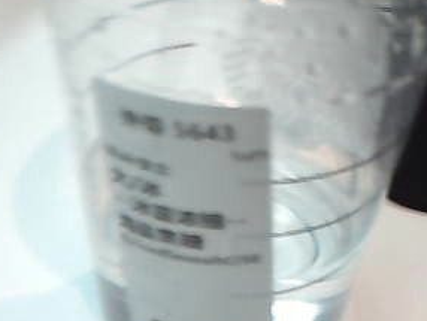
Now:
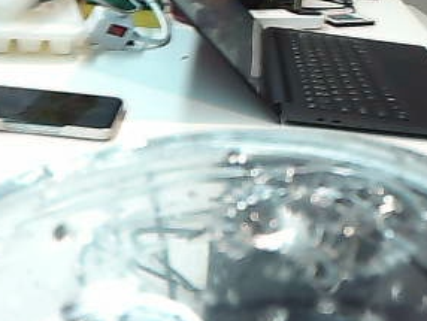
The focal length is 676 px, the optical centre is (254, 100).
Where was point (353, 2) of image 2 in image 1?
out of view
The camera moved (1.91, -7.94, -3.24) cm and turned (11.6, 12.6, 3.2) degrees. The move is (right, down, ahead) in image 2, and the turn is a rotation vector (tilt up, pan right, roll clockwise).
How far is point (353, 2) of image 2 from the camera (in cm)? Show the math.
Same point in image 1: out of view, so can't triangulate
Depth by eye: about 119.7 cm
